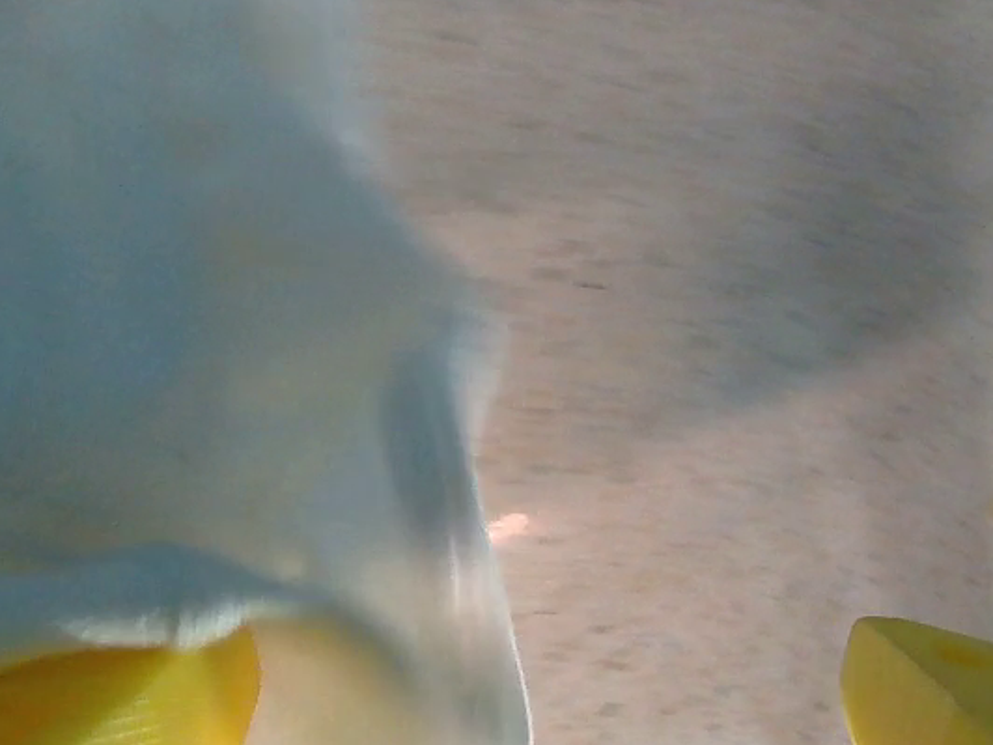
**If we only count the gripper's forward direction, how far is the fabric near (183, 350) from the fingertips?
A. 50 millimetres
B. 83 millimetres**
A. 50 millimetres

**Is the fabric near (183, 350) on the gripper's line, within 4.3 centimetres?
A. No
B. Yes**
A. No

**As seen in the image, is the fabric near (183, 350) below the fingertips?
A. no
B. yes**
A. no

